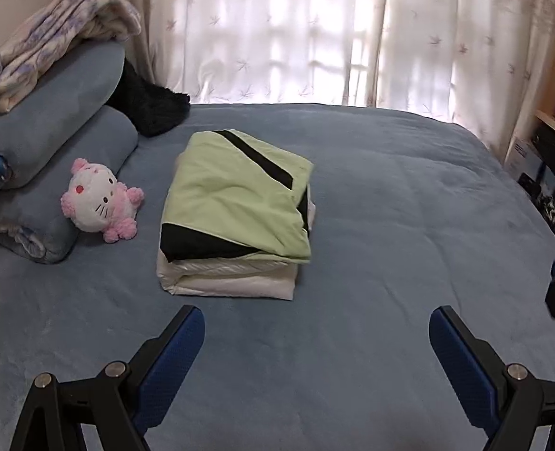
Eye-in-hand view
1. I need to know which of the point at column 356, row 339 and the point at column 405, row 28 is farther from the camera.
point at column 405, row 28
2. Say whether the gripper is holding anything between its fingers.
No, it's empty.
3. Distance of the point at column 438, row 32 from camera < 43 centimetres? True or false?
False
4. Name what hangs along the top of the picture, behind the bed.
It is a pale, light-coloured curtain.
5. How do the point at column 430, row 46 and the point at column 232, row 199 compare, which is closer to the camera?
point at column 232, row 199
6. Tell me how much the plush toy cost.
I can't tell the plush toy's price from the photo.
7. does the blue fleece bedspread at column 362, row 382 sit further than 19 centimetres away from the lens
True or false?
True
